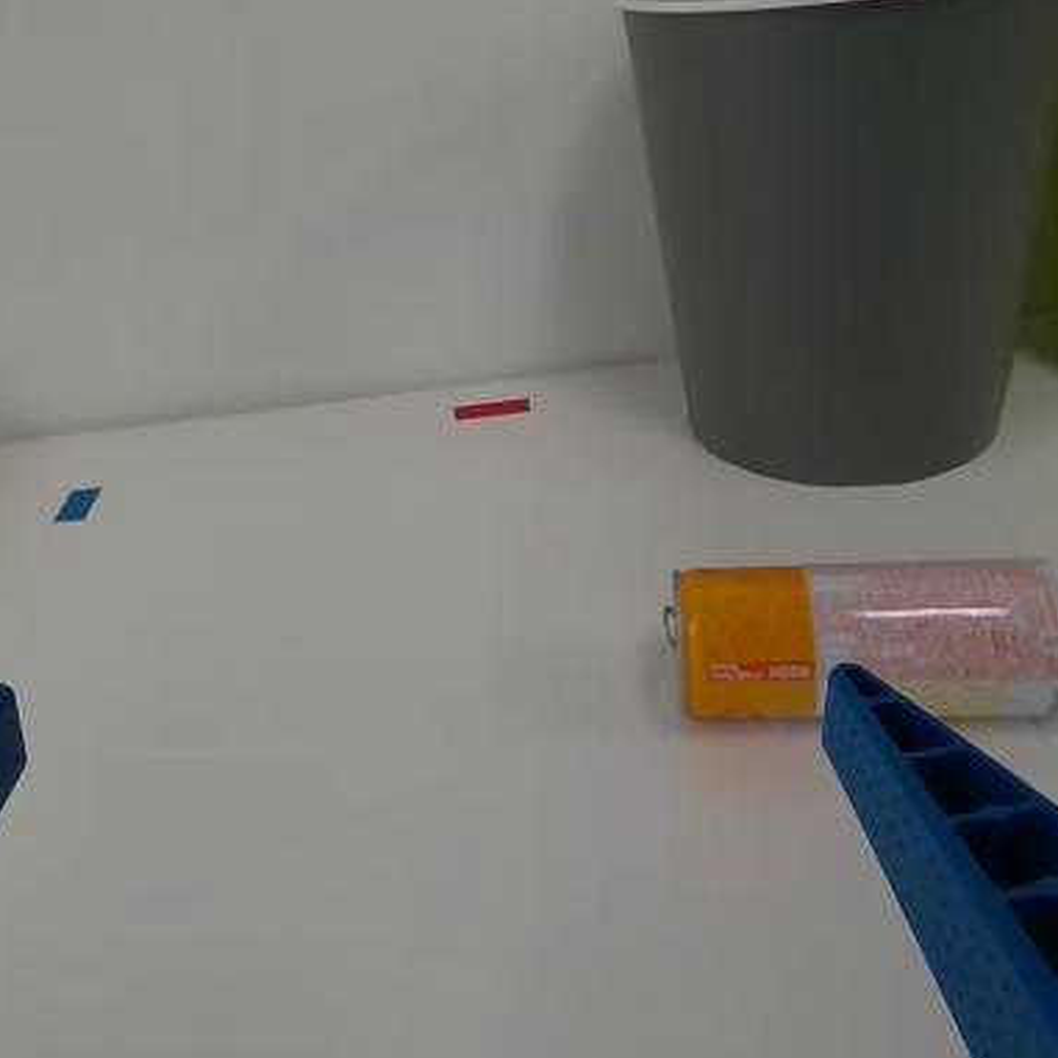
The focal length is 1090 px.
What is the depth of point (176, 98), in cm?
62.4
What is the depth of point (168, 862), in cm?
37.5
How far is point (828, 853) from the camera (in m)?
0.337
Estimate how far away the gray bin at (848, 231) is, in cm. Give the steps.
Actual size ≈ 17.0 cm
Opposite edges: (658, 243), (1044, 194)
Apparent size = √((1044 - 658)² + (243 - 194)²) = 389 px
Distance = focal length · actual size / apparent size = 1090 · 17.0 / 389 = 47.6 cm
